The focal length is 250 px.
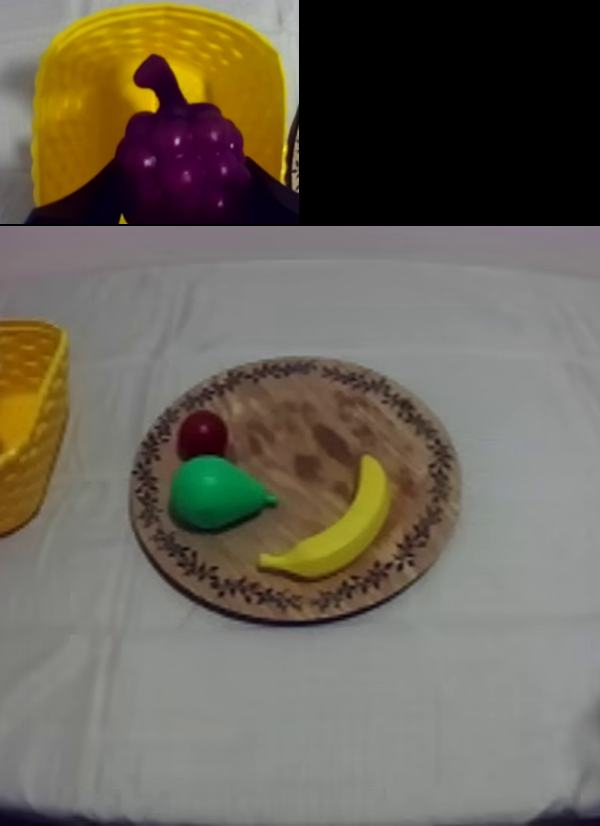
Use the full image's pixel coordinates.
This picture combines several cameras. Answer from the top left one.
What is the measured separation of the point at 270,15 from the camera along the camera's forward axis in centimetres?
28.3

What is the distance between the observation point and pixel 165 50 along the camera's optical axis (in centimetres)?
25.8

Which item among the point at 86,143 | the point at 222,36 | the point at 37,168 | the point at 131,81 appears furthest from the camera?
the point at 131,81

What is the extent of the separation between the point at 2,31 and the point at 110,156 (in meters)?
0.232

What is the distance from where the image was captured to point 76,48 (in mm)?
199

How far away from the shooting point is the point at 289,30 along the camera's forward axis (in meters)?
0.282

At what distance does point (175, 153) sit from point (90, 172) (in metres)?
0.176

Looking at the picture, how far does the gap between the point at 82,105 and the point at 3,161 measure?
0.486 ft

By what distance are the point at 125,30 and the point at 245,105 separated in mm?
130

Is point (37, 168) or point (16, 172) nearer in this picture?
point (37, 168)

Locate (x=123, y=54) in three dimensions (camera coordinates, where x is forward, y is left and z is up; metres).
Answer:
(0.255, 0.028, 0.060)

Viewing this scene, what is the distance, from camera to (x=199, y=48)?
0.236 metres

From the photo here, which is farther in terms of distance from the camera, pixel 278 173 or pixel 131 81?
pixel 131 81

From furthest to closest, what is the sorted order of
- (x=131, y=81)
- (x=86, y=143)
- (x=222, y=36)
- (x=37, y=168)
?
(x=131, y=81)
(x=86, y=143)
(x=222, y=36)
(x=37, y=168)

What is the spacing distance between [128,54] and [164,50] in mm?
38

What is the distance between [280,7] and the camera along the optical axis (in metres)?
0.284

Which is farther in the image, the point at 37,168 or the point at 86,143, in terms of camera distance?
the point at 86,143

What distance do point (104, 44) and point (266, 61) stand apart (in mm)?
144

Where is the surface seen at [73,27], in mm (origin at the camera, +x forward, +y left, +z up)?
(170, 58, 63)

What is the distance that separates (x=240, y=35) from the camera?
0.186 metres

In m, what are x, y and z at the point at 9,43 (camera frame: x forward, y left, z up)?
(0.286, 0.193, 0.093)

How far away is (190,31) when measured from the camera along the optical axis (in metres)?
0.210

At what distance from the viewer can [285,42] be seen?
28.1 cm
